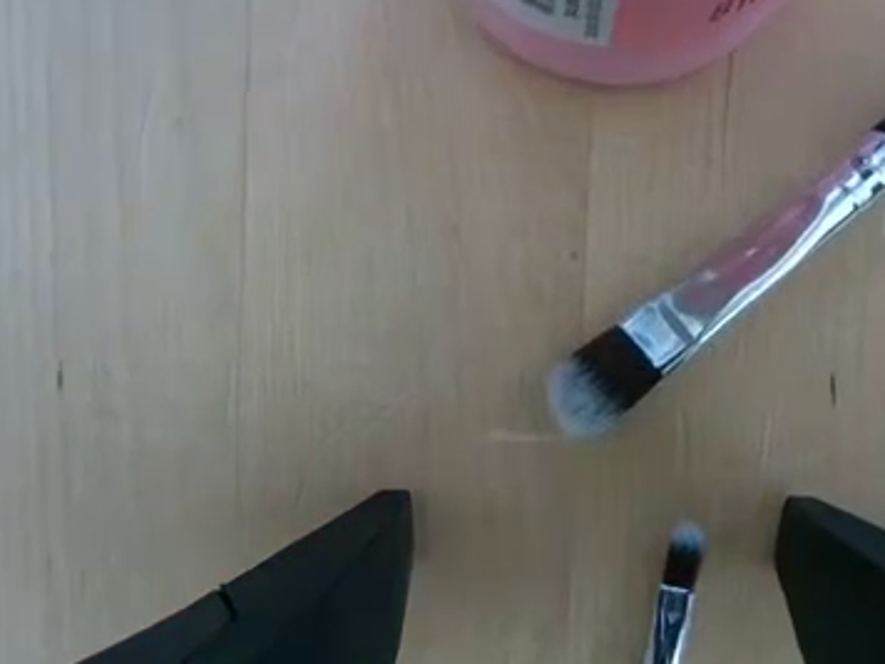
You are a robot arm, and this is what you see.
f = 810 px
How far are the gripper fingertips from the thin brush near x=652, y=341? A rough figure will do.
1 in

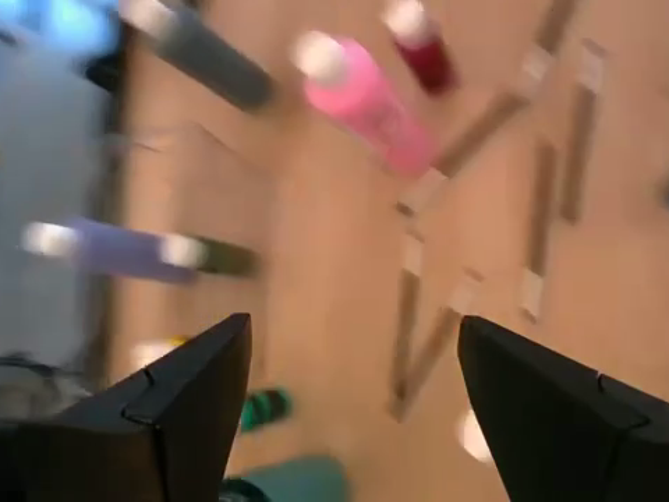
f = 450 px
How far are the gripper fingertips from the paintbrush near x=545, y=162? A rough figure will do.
12 in

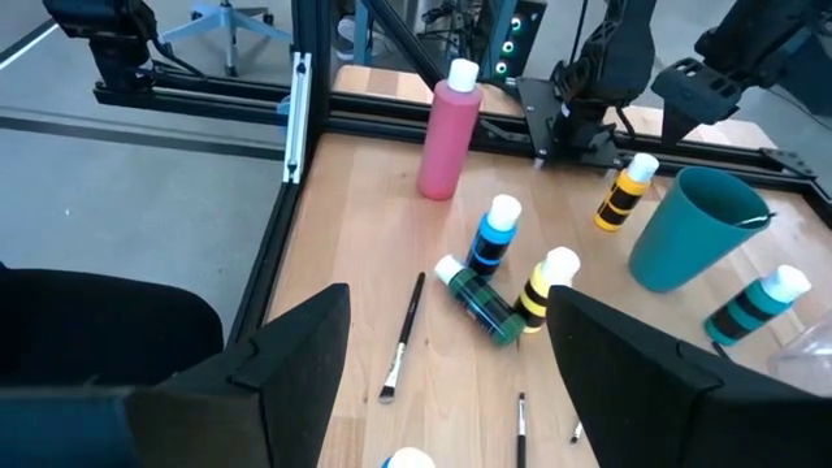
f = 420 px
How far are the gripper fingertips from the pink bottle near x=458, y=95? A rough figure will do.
14 in

